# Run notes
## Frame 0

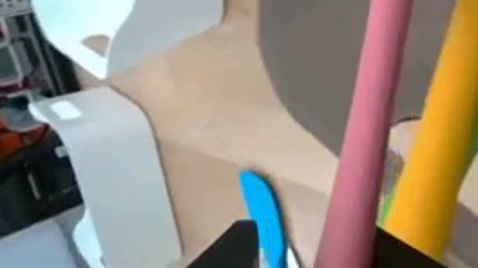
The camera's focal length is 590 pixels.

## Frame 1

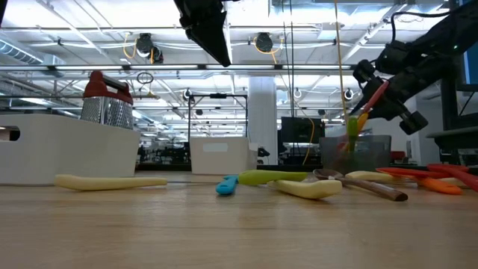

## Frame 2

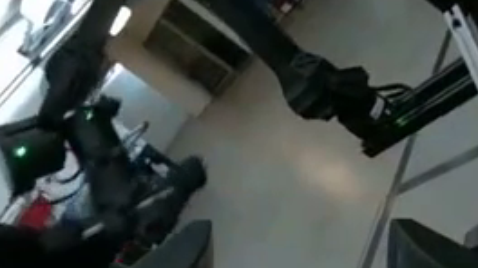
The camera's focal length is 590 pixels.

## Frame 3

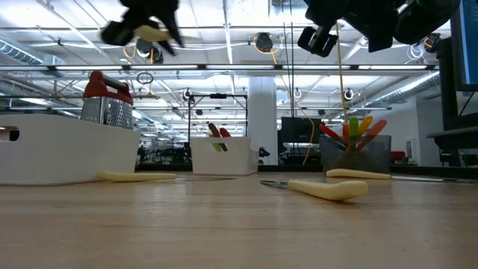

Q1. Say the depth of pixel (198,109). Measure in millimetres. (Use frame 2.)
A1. 5430 millimeters

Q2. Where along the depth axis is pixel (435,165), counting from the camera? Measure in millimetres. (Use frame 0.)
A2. 122 millimeters

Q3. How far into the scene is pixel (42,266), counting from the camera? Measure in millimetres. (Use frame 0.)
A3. 4009 millimeters

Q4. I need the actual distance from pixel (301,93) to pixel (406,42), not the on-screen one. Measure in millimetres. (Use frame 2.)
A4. 2985 millimeters

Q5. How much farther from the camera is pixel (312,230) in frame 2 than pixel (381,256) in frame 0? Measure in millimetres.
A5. 3256 millimeters

